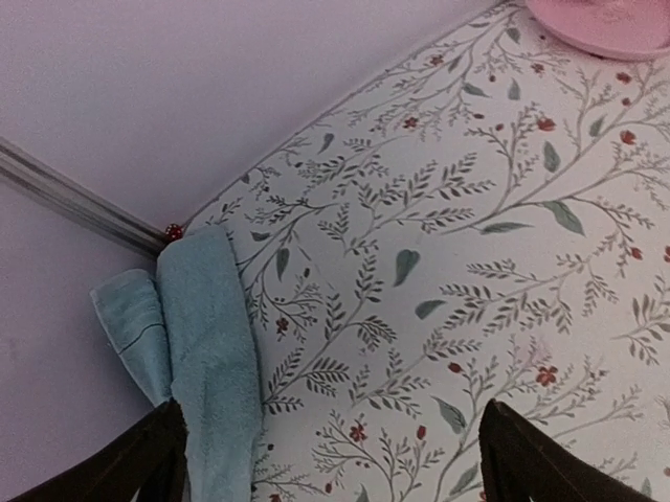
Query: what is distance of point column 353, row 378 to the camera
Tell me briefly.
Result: Looks like 25.7 centimeters.
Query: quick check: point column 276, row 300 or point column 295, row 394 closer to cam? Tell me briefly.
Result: point column 295, row 394
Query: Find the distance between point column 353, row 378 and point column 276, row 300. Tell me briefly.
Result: Close to 10.3 centimeters.
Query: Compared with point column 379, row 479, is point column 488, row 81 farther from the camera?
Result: Yes
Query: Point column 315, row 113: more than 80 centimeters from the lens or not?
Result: No
